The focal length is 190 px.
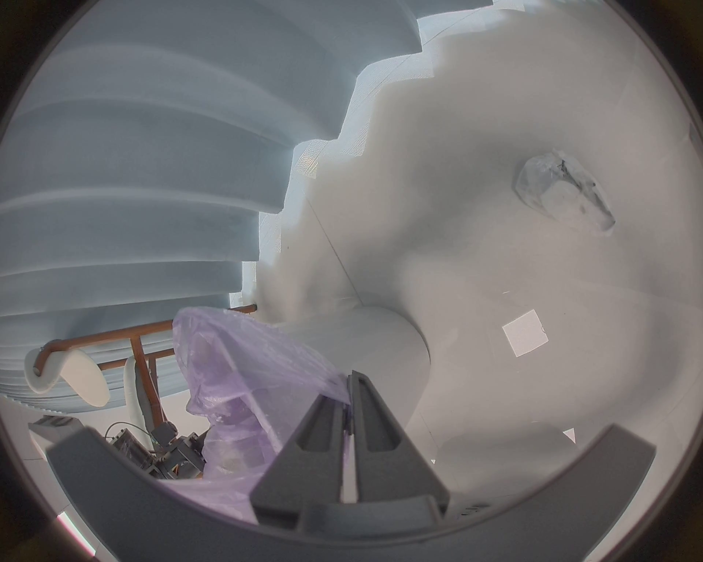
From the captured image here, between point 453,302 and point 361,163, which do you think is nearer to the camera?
point 453,302

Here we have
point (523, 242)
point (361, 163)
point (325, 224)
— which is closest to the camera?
point (523, 242)

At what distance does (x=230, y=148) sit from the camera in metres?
0.263

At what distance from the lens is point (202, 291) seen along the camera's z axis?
0.495 metres

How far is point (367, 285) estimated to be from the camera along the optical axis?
0.320m

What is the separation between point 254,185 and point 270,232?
20.0 centimetres

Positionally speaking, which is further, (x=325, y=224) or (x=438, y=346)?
(x=325, y=224)

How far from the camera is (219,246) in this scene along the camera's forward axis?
40.0 centimetres

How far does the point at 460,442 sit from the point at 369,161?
498 mm

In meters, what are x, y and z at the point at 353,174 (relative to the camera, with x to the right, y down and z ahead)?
(0.005, -0.195, 0.319)

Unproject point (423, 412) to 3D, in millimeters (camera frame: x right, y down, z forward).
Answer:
(121, 217, 266)

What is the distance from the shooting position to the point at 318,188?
0.378m

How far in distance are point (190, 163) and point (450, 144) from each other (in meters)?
0.406

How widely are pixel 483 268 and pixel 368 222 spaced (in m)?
0.188

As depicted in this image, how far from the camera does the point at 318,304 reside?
404 millimetres

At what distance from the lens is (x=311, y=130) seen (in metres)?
0.274

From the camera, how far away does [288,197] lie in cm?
44.7

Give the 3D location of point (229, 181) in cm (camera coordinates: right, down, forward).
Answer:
(-22.3, -18.3, 28.7)

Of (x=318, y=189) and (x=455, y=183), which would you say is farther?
(x=318, y=189)

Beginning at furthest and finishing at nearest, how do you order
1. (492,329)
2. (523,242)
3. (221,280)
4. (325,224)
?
(221,280) > (325,224) > (492,329) > (523,242)

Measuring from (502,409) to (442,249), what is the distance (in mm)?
243

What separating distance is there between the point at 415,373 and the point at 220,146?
0.471m

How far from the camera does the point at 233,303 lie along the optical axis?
731 mm
